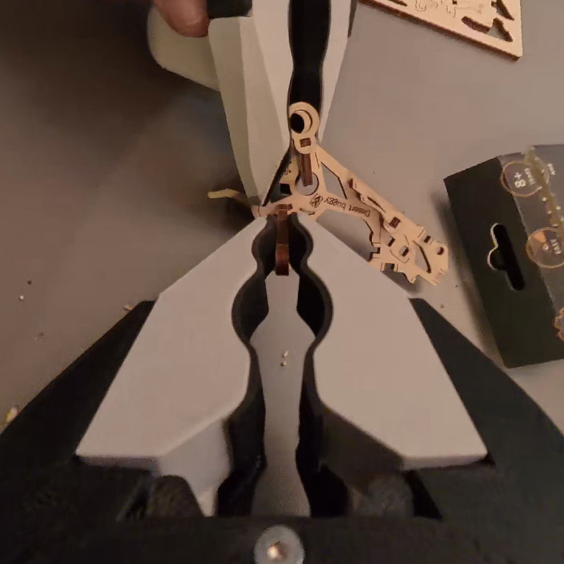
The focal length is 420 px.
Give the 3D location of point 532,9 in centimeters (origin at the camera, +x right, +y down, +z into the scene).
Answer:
(16.7, -18.3, 27.3)

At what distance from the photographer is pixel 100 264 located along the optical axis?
0.16 m

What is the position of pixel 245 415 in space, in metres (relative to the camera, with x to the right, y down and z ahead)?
(-0.006, 0.022, 0.072)

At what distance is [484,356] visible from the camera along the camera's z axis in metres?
0.08

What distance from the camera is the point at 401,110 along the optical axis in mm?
219

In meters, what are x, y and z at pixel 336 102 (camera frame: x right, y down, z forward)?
(0.027, -0.092, 0.210)

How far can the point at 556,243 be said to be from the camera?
0.595 ft

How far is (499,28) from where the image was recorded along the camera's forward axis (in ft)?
0.84

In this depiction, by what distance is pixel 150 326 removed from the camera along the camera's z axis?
0.287 ft

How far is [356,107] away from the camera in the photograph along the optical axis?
21.2 centimetres

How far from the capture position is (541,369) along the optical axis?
196 mm

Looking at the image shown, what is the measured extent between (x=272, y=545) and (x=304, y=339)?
0.12 m

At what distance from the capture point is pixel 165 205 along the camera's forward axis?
0.564 feet
